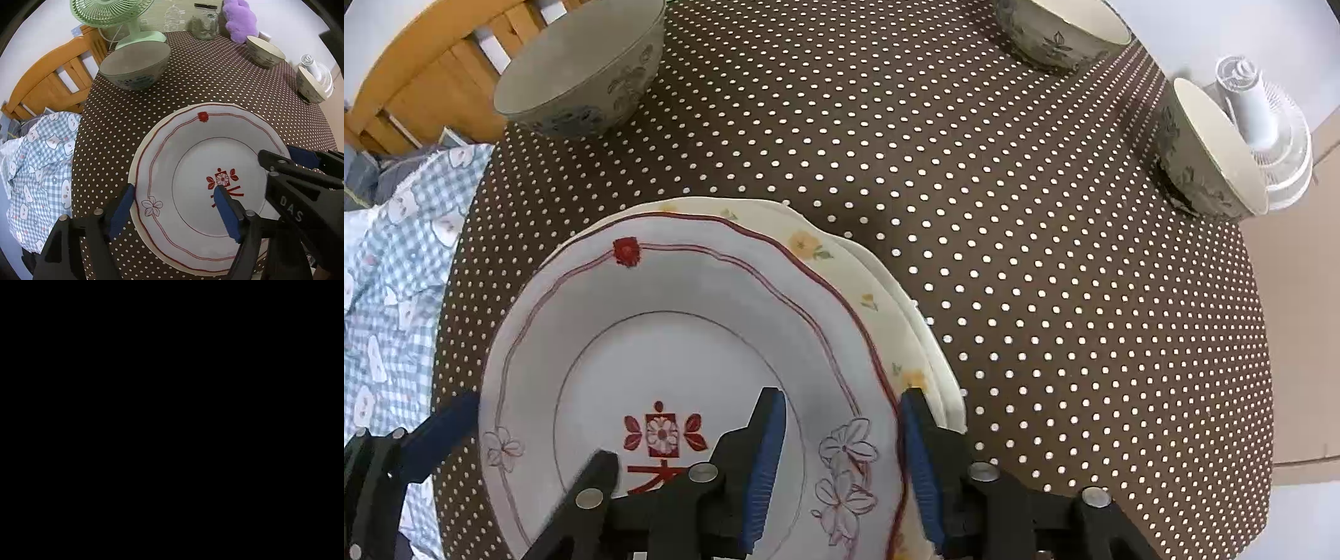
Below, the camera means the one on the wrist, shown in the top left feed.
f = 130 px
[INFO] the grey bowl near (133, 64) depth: 8.3 in
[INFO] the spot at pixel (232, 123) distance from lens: 5.4 in
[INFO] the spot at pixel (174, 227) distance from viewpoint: 4.3 in
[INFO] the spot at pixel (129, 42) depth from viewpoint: 11.5 in
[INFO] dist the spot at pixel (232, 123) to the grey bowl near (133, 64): 8.4 in
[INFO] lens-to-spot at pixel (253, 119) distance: 5.2 in
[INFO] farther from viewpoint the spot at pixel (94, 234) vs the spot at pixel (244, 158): The spot at pixel (244, 158)
